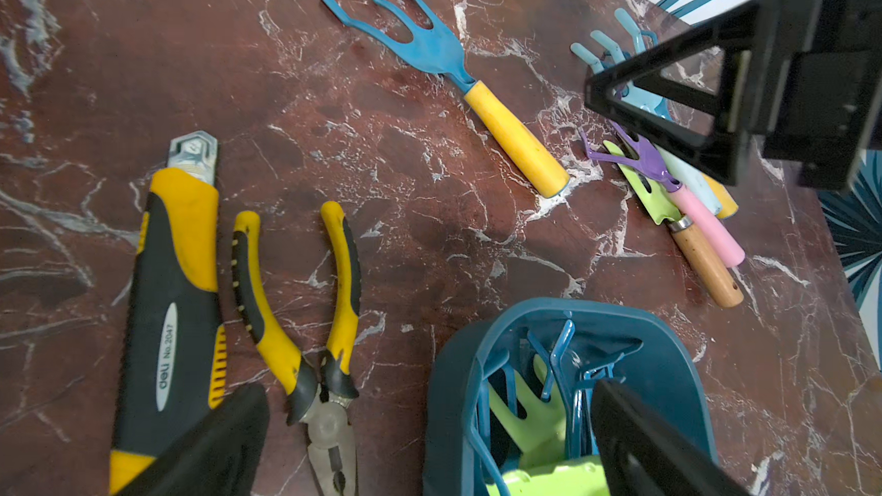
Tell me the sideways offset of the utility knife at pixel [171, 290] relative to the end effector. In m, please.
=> 0.11 m left
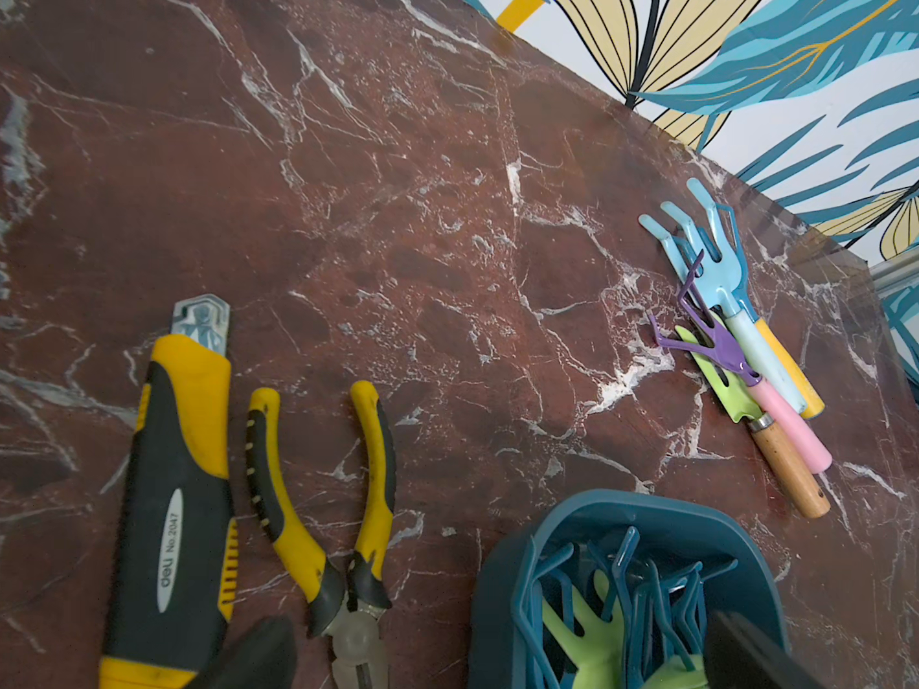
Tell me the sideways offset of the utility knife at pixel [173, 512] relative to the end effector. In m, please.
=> 0.12 m left
